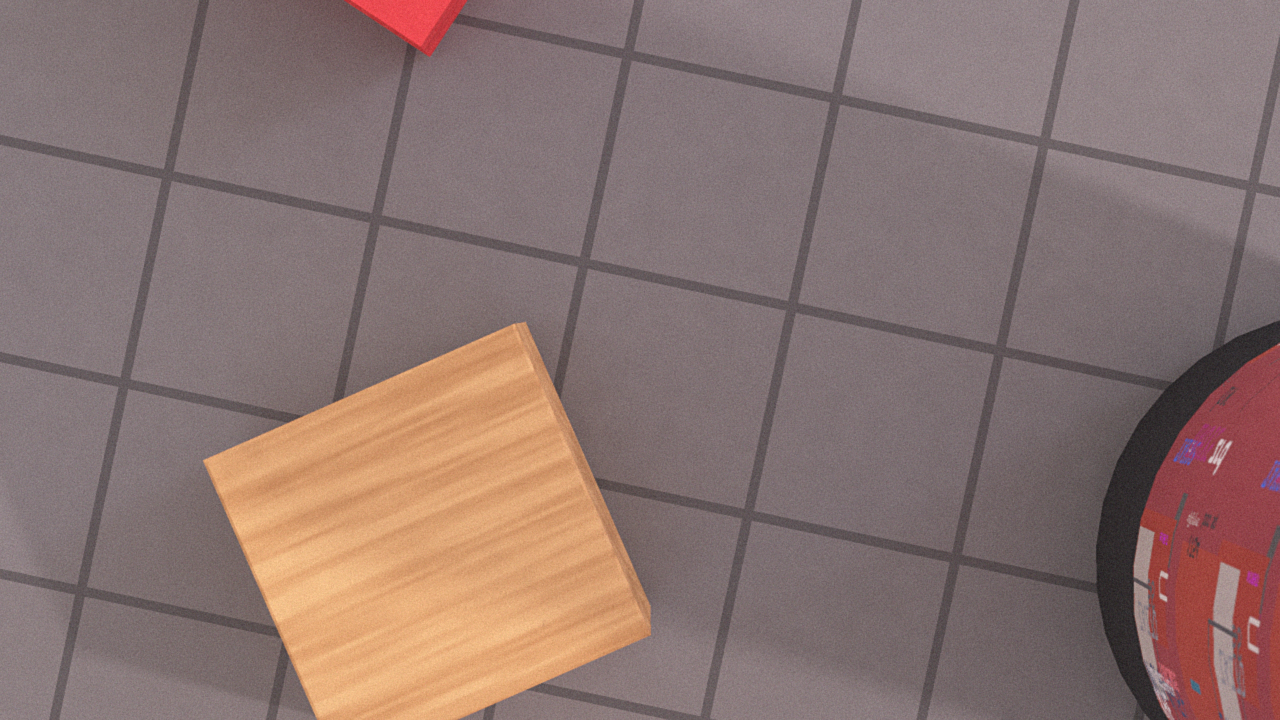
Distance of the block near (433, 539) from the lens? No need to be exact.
Its depth is about 467 millimetres.

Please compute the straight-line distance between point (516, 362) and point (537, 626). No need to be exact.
36 millimetres or so.

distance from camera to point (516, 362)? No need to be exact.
The camera is 467 millimetres from point (516, 362).

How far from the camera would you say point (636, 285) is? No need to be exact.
Depth: 513 millimetres.

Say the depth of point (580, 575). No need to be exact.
Depth: 467 millimetres.

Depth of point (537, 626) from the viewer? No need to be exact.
Roughly 467 millimetres.

